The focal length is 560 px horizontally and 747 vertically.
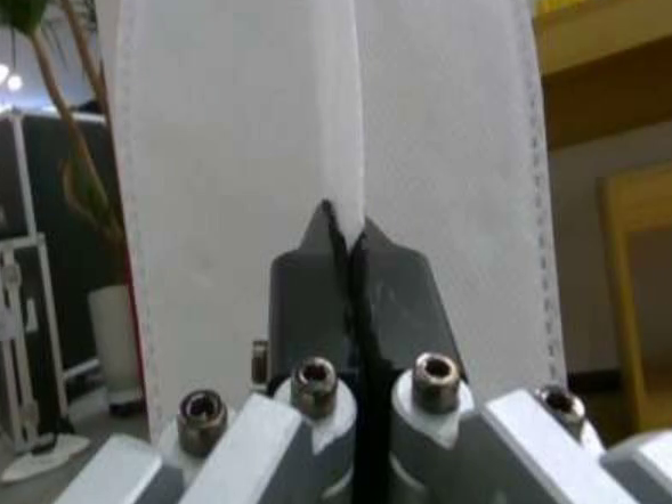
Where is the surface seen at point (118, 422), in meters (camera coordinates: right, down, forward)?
(-0.927, 0.544, 2.304)

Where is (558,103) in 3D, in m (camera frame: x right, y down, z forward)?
(0.562, -0.285, 1.456)

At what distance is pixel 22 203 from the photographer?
2.638 m

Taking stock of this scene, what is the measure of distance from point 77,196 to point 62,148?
1.219 feet

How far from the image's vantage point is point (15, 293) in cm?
217.5

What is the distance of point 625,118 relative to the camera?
1.589 meters

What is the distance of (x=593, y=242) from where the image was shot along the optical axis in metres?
1.698

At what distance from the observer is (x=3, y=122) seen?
8.801 feet

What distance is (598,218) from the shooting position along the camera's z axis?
1.682 m

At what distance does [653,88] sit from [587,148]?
0.713ft

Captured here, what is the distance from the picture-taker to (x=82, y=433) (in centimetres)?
223.1

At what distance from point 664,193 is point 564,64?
294 millimetres

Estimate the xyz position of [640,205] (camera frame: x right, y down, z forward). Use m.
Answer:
(0.655, -0.076, 1.255)

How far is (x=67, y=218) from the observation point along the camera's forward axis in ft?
9.010

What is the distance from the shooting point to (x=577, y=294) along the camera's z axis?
1690 millimetres
